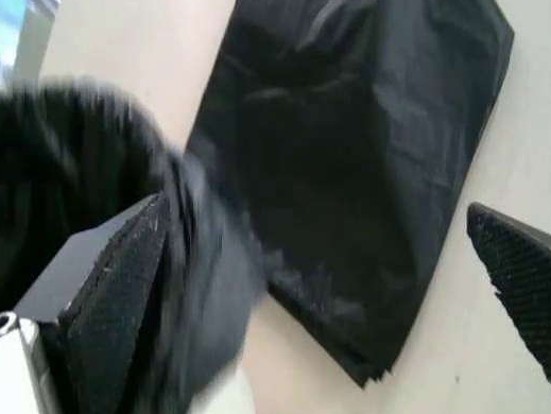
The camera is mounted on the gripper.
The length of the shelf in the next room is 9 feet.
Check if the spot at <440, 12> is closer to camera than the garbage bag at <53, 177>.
no
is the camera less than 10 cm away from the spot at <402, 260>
no
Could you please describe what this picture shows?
A flat, folded black sheet or bag lies on a pale surface, with more crinkled black material blurred in the left foreground and dark textured gripper fingers at the edges.
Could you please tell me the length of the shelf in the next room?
The shelf in the next room is 9 feet long.
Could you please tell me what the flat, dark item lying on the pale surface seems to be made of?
It seems to be made of thin plastic.
